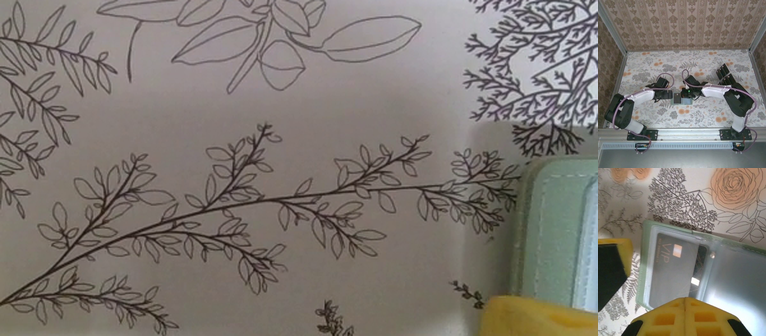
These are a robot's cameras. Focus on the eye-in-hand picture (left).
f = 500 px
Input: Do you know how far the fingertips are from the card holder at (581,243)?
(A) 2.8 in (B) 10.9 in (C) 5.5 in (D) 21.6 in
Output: (A)
